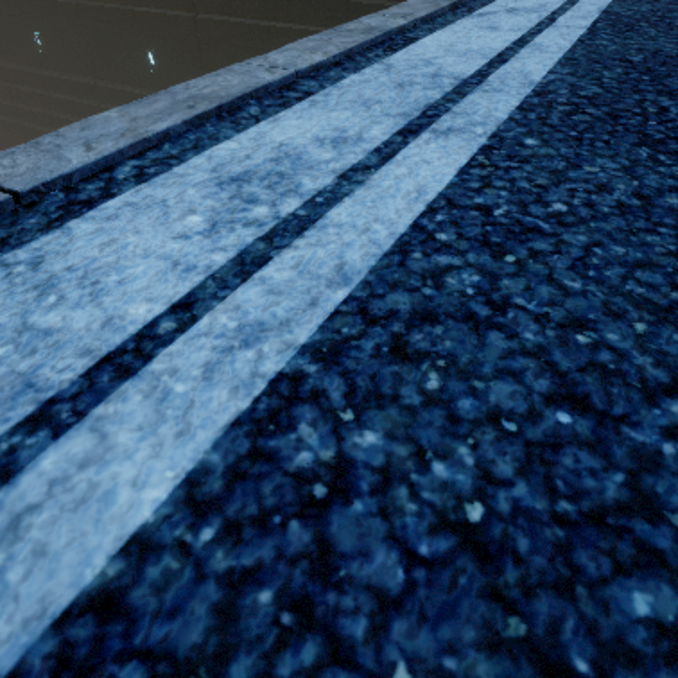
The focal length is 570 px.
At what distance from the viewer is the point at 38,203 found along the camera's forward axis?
1306 millimetres

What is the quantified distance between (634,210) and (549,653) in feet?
3.36

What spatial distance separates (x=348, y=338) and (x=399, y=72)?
165cm

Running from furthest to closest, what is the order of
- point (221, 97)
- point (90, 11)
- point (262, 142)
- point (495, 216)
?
1. point (90, 11)
2. point (221, 97)
3. point (262, 142)
4. point (495, 216)

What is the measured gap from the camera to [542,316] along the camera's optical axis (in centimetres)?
100

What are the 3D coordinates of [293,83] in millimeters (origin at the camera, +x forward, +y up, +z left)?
(2093, 996, 178)

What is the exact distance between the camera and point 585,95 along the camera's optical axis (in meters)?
1.96

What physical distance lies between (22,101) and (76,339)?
1212 inches

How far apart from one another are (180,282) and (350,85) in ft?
4.71

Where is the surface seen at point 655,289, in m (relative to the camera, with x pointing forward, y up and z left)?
(1.07, 0.10, -0.57)

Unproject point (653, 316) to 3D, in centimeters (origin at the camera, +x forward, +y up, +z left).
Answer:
(101, 5, -53)

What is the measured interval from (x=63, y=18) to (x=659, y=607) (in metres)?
27.2

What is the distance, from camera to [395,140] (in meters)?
1.61

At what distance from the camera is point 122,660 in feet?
1.90

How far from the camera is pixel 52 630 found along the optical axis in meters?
0.60

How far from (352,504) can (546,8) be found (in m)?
3.65

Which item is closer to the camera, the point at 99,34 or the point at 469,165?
the point at 469,165

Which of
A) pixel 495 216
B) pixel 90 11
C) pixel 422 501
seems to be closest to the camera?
pixel 422 501

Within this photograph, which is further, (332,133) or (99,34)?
(99,34)

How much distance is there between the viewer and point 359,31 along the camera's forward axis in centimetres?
266

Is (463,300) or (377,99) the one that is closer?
(463,300)

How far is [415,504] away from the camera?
0.72 metres

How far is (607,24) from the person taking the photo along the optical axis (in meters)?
2.95
